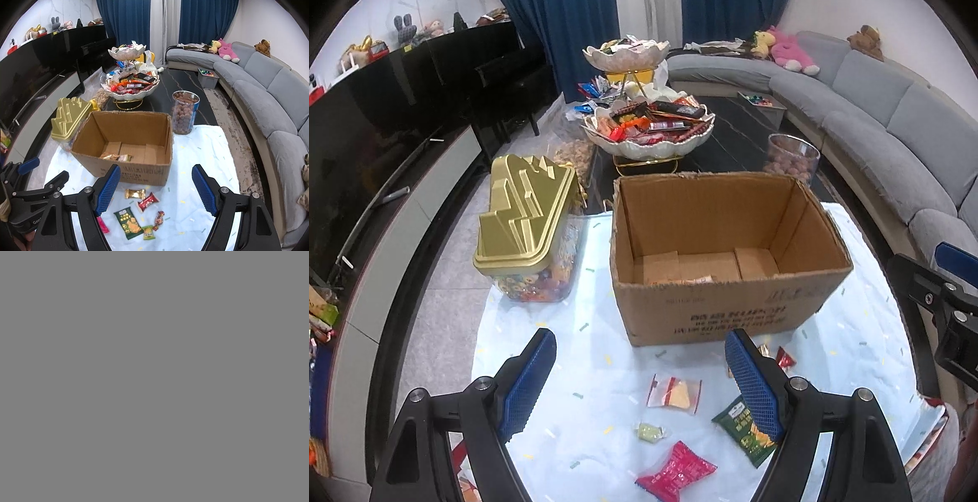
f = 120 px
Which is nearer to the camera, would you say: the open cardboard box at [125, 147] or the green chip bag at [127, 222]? the green chip bag
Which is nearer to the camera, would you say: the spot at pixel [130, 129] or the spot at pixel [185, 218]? the spot at pixel [185, 218]
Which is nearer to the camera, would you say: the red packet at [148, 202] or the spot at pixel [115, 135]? the red packet at [148, 202]
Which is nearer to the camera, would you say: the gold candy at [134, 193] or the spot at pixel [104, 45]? the gold candy at [134, 193]
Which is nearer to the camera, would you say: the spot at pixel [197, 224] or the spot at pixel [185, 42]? the spot at pixel [197, 224]
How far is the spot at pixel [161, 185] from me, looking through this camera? 12.5 in
